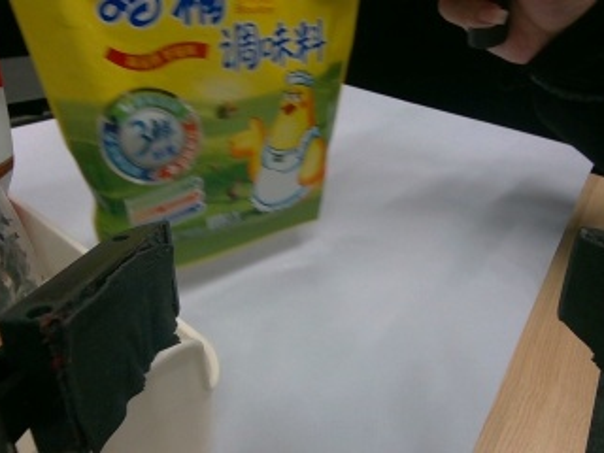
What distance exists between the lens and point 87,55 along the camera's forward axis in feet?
0.536

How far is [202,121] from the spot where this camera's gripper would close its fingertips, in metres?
0.126

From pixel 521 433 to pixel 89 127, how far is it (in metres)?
0.254

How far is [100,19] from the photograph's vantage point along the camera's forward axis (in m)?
0.159

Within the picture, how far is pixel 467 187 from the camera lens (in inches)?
15.07

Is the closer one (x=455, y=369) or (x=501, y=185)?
(x=455, y=369)

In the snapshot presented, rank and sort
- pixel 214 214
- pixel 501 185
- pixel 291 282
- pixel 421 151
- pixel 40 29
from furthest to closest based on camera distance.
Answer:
pixel 421 151 > pixel 501 185 > pixel 291 282 > pixel 214 214 > pixel 40 29

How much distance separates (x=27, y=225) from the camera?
0.752ft

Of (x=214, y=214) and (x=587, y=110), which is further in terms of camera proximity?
(x=587, y=110)

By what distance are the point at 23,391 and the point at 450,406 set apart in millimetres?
190

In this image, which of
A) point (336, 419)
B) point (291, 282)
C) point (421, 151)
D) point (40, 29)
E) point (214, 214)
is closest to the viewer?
point (40, 29)

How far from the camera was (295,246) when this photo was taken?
29.6 cm

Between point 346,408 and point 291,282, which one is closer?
point 346,408

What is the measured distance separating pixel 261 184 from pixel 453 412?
0.160 meters

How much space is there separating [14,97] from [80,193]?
157.2 cm

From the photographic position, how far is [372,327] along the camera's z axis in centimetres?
23.8

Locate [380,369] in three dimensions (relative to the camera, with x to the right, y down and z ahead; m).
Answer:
(0.042, 0.076, 0.215)

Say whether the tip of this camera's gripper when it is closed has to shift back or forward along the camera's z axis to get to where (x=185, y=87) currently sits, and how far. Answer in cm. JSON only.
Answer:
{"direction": "forward", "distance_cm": 7.7}

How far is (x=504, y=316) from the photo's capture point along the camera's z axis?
0.816 feet

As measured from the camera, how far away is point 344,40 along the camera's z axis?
22.2 centimetres

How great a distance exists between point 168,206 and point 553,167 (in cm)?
41.2

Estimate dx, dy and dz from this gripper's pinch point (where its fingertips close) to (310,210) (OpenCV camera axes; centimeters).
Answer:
(-1.1, -1.9, 17.0)

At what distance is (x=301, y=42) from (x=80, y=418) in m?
0.192

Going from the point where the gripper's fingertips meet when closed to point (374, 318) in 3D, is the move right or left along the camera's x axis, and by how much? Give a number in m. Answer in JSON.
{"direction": "right", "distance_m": 0.026}

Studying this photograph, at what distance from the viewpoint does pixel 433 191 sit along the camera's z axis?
1.222 ft

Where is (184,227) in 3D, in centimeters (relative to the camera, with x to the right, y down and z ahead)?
(-6.5, 0.1, 23.2)

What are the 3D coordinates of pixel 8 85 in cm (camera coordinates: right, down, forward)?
(-104.8, -50.4, 153.5)
